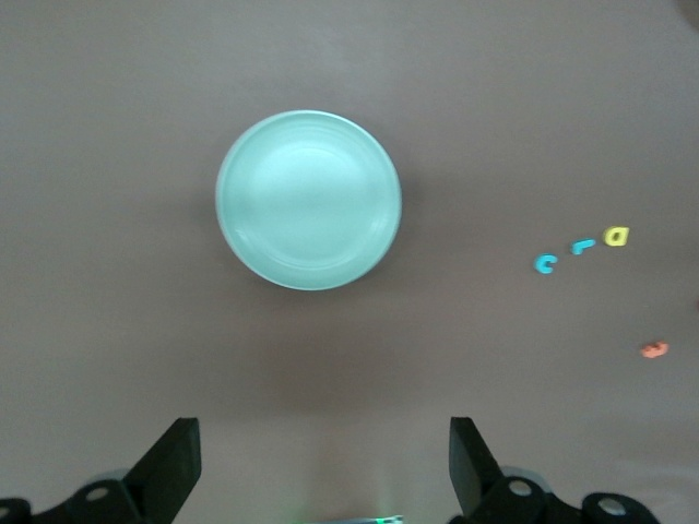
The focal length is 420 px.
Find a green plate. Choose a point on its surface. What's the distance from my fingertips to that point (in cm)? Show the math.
Where the fingertips would meet: at (326, 426), depth ≈ 16.4 cm
Green plate: at (308, 200), depth ≈ 47.6 cm
Forward = object depth - fingertip depth = 47.6 - 16.4 = 31.2 cm
Right of the fingertips ≈ -3.9 cm
Down from the fingertips ≈ -13.7 cm
Total distance = sqrt(forward^2 + right^2 + down^2) = sqrt(31.2^2 + (-3.9)^2 + (-13.7)^2) = 34.3 cm
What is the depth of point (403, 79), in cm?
44.8
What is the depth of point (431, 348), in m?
0.56
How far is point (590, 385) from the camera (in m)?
0.60
